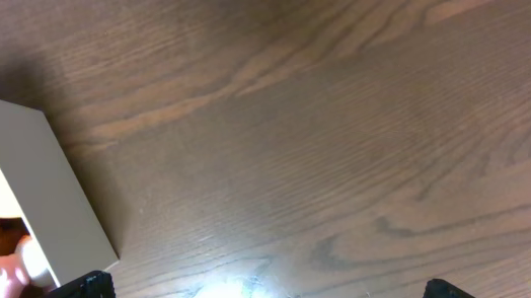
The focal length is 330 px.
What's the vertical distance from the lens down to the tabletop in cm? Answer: The camera is at 36.2 cm.
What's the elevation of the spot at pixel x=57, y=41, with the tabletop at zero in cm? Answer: Its height is 0.0 cm.
